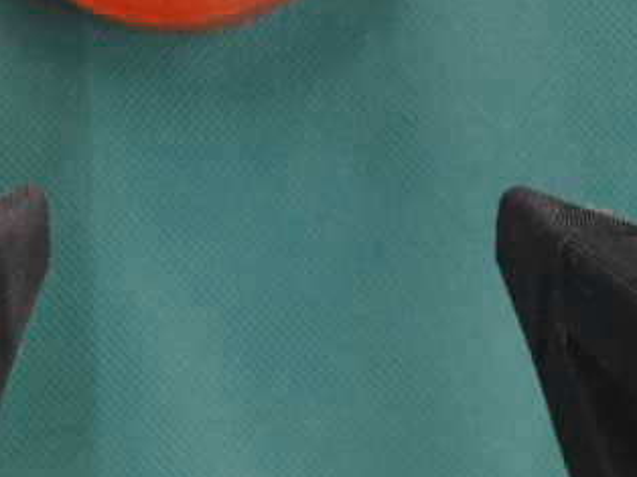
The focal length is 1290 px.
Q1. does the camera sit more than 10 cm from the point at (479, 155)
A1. Yes.

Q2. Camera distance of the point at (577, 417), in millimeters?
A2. 142 mm.

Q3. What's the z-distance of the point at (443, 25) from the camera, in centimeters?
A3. 24.2 cm.

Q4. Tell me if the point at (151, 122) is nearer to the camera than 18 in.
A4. Yes.

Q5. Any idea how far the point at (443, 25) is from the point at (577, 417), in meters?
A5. 0.116 m.

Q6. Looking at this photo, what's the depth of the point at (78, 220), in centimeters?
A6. 23.9 cm.

